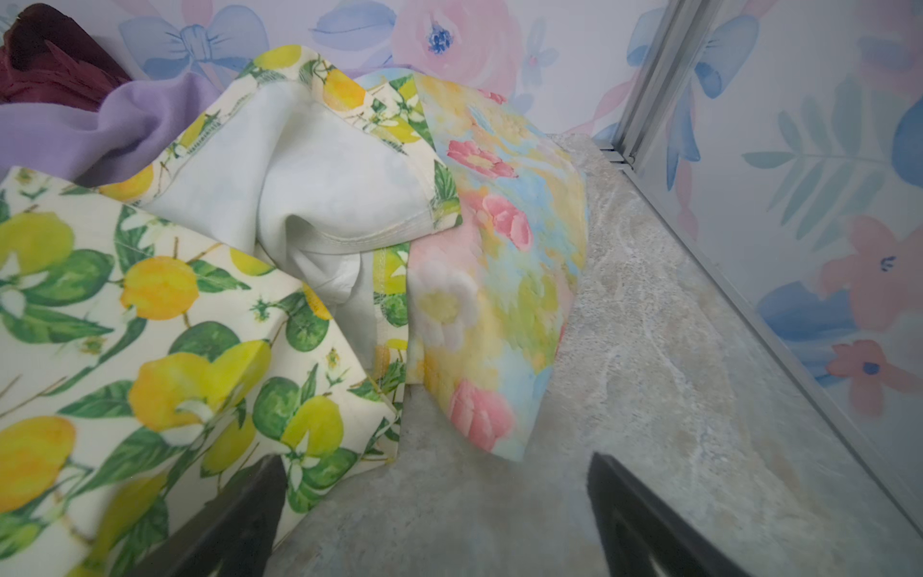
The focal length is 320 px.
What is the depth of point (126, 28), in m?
0.323
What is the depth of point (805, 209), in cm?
25.4
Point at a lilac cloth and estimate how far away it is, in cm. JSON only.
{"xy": [84, 147], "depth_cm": 16.5}
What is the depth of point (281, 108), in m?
0.140
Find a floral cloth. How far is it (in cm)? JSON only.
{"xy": [180, 363], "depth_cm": 10.2}
